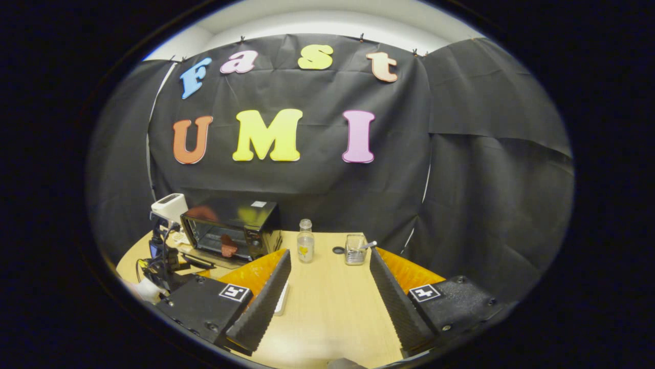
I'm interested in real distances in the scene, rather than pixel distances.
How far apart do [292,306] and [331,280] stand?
173 mm

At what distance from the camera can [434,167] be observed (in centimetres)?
80.2

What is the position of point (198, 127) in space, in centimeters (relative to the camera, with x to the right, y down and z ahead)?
(-74.0, -39.8, 63.8)

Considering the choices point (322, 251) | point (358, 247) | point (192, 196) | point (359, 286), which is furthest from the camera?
point (192, 196)

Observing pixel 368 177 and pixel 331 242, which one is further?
pixel 368 177

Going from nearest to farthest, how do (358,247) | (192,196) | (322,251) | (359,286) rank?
1. (359,286)
2. (358,247)
3. (322,251)
4. (192,196)

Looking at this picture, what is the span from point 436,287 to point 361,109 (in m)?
0.867

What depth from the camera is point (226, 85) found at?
2.010 ft

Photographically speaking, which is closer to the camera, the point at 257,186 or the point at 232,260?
the point at 232,260

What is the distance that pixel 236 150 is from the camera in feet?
2.392

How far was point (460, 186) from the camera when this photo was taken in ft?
2.017

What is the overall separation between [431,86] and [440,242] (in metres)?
1.081

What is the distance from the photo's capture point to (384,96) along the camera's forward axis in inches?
28.31

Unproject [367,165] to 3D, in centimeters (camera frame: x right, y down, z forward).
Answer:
(20.5, -13.5, 81.4)

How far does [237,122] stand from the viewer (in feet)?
2.265

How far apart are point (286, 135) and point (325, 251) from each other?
2.085 feet

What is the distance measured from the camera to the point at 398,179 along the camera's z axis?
84.8 centimetres

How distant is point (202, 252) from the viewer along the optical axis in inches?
18.34

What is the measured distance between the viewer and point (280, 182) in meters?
0.793

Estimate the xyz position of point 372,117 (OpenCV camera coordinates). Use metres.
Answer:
(0.229, -0.417, 0.746)

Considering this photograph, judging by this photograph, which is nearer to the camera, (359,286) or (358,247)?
(359,286)

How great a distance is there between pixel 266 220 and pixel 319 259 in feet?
0.880

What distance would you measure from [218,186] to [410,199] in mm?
1104
